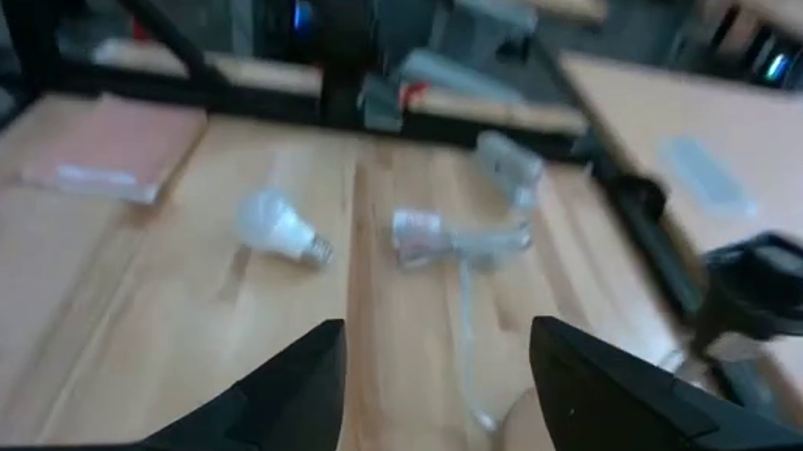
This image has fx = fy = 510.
**how much further does the gripper need to advance to be level with the socket at x=758, y=285
Tell me briefly.**
Roughly 10.1 cm.

**Should you shift left or right to be lined up with the socket at x=758, y=285? Tell me briefly.**
Easy: right.

